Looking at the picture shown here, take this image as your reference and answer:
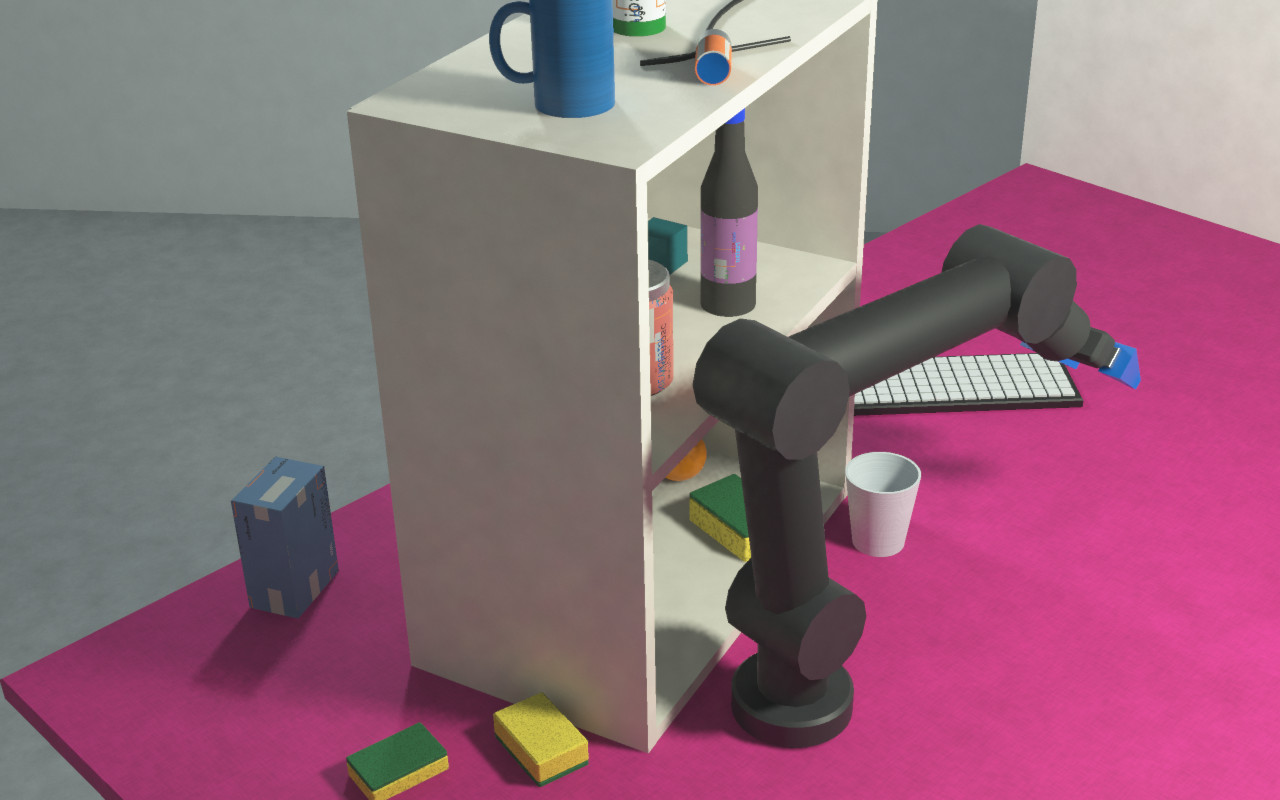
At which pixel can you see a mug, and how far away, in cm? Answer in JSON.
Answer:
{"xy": [564, 55], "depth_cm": 141.6}

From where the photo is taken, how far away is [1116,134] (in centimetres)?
278.1

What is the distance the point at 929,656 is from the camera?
179.4 cm

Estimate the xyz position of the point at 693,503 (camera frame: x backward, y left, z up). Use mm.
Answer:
(-1966, -64, -123)

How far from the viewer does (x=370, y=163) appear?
148.3 centimetres

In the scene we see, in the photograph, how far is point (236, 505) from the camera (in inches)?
71.33

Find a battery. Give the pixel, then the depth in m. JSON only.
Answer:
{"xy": [713, 57], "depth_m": 1.493}

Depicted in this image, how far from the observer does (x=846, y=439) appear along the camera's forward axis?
2006 millimetres

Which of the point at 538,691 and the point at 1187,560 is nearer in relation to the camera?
the point at 538,691

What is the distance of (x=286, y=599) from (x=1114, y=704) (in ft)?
2.973

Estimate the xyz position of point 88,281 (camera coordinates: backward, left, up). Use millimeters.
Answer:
(-4492, 1496, 322)

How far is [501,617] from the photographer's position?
1.686 metres

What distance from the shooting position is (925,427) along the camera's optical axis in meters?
2.191

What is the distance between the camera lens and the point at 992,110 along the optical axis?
14.588 feet

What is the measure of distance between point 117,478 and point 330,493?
0.489m

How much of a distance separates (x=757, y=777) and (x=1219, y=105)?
1.523 m

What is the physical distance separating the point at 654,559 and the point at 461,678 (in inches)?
11.18

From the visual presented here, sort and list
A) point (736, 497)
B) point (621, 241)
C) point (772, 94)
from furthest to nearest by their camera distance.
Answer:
point (736, 497), point (772, 94), point (621, 241)

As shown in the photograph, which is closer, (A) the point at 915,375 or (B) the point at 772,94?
(B) the point at 772,94
